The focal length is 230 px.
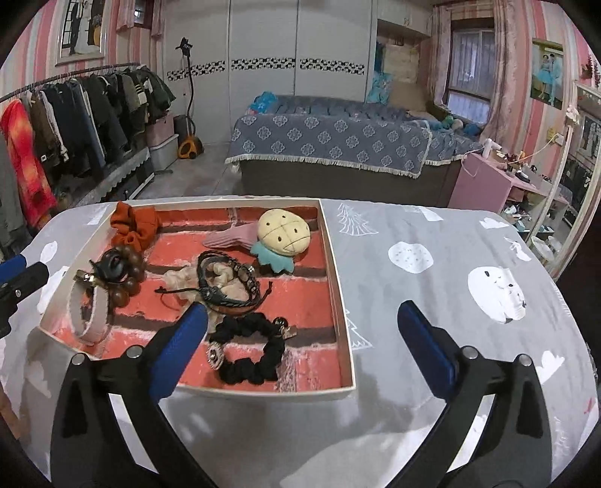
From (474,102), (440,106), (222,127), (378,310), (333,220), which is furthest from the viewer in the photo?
(222,127)

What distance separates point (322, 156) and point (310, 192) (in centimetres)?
27.2

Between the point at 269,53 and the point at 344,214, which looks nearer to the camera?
the point at 344,214

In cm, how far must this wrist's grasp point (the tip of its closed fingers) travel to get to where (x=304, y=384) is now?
8.3

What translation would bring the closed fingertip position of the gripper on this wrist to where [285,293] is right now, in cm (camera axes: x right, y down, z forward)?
(-1.6, 1.8, 10.0)

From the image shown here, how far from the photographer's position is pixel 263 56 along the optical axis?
2432mm

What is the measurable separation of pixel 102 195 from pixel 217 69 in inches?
93.19

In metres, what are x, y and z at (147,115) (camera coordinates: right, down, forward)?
(-1.479, -1.193, 1.642)

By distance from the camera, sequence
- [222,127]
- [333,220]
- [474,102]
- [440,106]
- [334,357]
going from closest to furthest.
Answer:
[334,357], [333,220], [474,102], [440,106], [222,127]

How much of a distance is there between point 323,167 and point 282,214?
127.2cm

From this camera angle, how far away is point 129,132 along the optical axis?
1.519 m

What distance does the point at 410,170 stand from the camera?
1472mm

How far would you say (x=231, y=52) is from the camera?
233.8 cm

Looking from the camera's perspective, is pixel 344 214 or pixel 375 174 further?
pixel 375 174

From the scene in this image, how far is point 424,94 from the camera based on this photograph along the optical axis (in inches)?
104.78

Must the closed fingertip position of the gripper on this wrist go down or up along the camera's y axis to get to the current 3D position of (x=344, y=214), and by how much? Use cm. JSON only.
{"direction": "up", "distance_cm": 7.3}

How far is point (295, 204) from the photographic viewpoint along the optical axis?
0.316 metres

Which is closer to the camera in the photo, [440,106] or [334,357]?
[334,357]

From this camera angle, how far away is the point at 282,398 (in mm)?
131

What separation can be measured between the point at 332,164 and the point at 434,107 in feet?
7.942

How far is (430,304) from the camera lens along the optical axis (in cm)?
21.2

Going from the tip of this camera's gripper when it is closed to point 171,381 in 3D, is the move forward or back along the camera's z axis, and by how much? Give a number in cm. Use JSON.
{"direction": "back", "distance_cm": 6.6}

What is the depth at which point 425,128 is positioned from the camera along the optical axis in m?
1.362

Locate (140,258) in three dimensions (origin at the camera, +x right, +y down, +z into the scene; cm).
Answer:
(-19.4, 2.3, 23.3)

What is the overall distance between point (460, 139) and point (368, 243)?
1.736 m

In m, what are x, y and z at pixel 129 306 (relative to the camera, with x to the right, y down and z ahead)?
(-0.189, 0.075, 0.198)

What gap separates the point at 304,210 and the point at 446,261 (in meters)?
0.207
